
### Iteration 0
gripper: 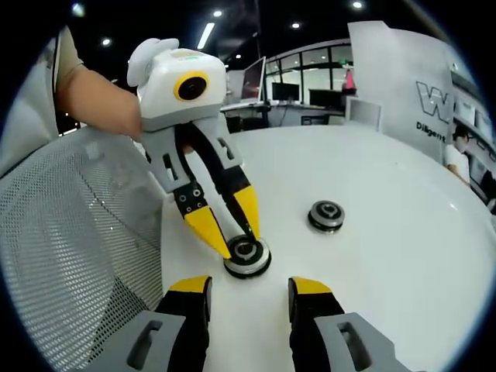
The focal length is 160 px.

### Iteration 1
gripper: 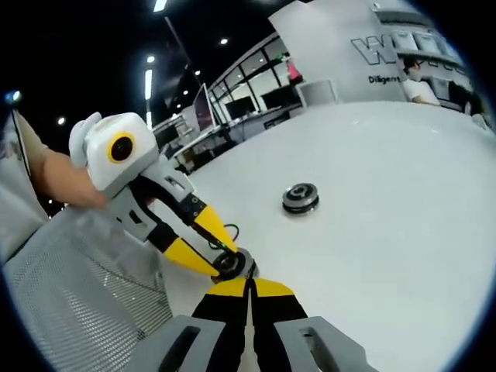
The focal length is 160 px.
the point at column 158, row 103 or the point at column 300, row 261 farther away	The point at column 158, row 103
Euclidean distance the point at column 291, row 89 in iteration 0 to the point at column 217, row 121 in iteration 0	2683 millimeters
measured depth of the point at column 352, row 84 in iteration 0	1541 millimeters
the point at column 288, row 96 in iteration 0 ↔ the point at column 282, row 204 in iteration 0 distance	2615 millimeters
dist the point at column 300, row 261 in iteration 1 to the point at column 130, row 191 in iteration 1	171 millimeters
